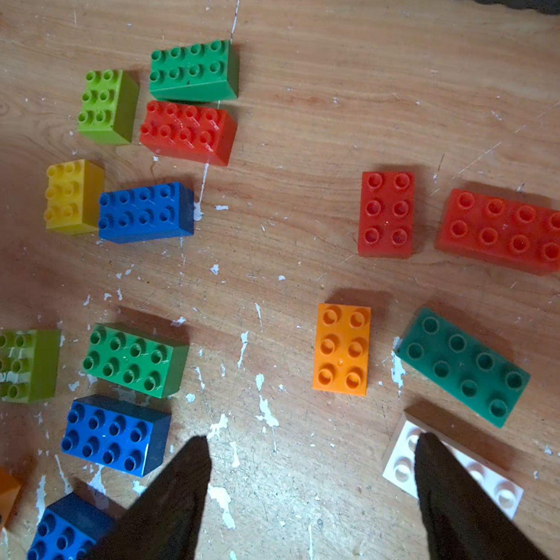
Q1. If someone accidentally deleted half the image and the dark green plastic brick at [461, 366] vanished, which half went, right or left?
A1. right

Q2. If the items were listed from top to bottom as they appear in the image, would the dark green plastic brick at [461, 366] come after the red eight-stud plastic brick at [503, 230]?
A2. yes

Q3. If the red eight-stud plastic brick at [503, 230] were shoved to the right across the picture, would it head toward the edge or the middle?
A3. the edge

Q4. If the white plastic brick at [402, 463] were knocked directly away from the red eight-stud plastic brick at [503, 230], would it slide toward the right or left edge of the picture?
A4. left

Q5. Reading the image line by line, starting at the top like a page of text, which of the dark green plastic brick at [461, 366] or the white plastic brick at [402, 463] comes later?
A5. the white plastic brick

